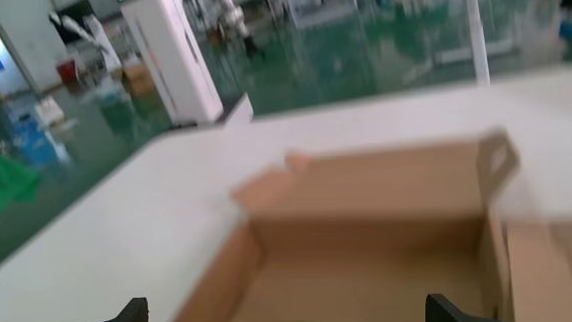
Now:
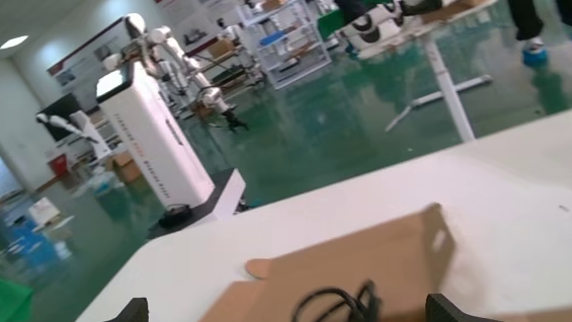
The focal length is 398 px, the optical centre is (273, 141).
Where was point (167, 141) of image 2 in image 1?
[184, 54]
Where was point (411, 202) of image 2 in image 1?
[439, 126]
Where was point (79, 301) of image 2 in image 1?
[77, 199]
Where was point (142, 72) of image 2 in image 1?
out of view
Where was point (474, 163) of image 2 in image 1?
[509, 99]
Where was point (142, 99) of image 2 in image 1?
[164, 7]
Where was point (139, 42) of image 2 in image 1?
out of view
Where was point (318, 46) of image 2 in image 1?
out of view
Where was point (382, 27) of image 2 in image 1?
out of view
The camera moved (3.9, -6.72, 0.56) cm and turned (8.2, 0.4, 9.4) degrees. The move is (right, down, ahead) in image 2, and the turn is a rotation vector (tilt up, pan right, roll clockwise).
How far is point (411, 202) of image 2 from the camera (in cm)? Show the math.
Match in image 1: (439, 126)
Lens distortion: small
With the camera's turn undone = (439, 126) rotated by (-8.2, -0.4, -9.4) degrees = (436, 156)
Shift in y = 156 - 202 = -46 px
Pixels from centre = 156 - 141 = 15 px
Depth = (focal length * move down - pixels from centre * move ahead) / shift = (398 * (-6.72) - 15 * 0.56) / (-46) = (-2674.56 - 8.4) / (-46) = -2682.96 / (-46) = 58.3 cm
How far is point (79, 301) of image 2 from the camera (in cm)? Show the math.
Match in image 1: (77, 199)
Lens distortion: small
With the camera's turn undone = (77, 199) rotated by (-8.2, -0.4, -9.4) degrees = (83, 292)
Shift in y = 292 - 301 = -9 px, too small to triangulate
Depth: about 297.5 cm
